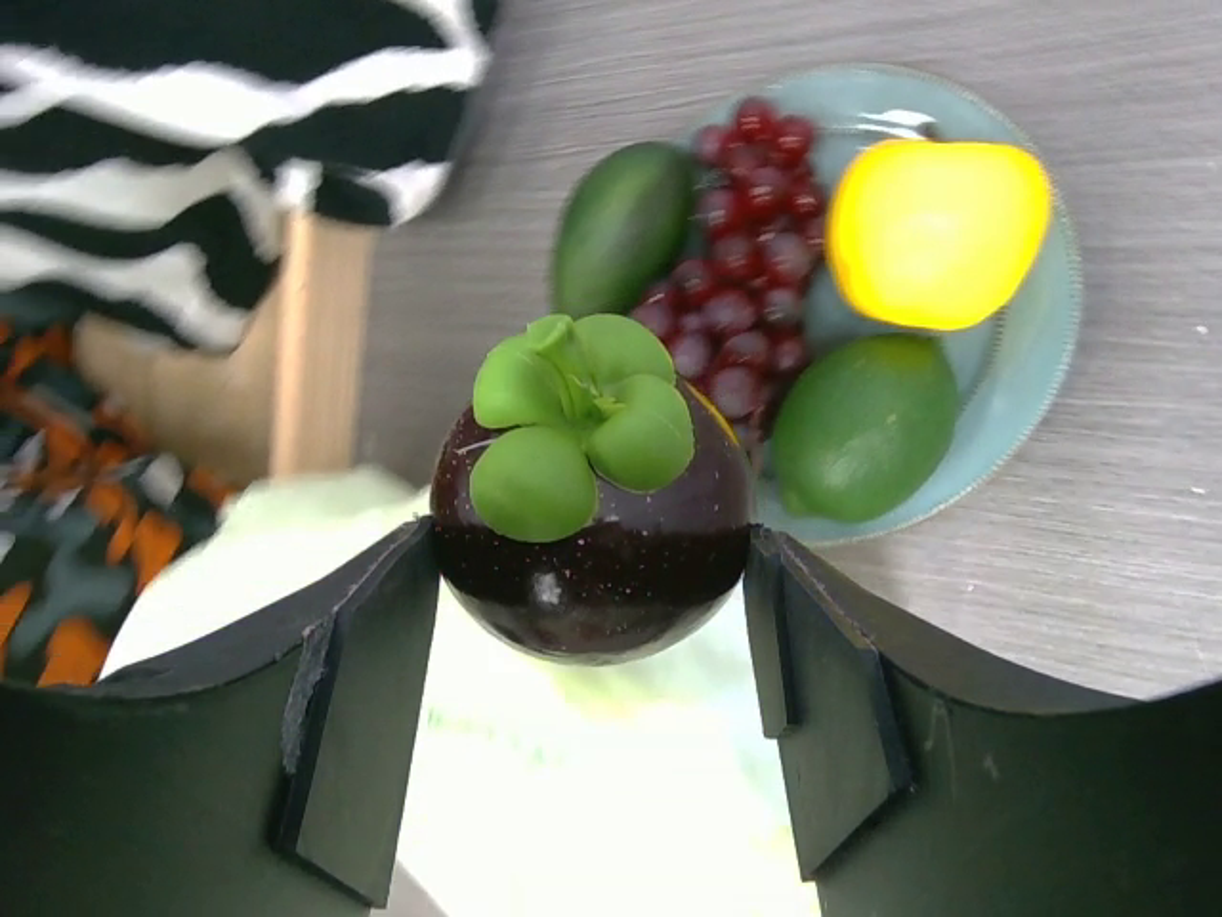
How broad is the avocado seen at (863, 430)? Roughly is fine. Tell me briefly.
Answer:
About 7 centimeters.
Taking depth into account, what's the distance between the lemon seen at (936, 220) and the grey-blue plate seen at (1012, 362)? Roughly is fine. Tell me briefly.
Answer:
Around 8 centimeters.
Any idea how wide the lemon seen at (936, 220) is? Roughly is fine. Answer in a sentence.
Answer:
I'd say 8 centimeters.
Next: the lemon seen at (936, 220) or the dark round fruit seen at (613, 593), which is closer to the camera? Answer in a sentence.
Answer:
The dark round fruit is closer to the camera.
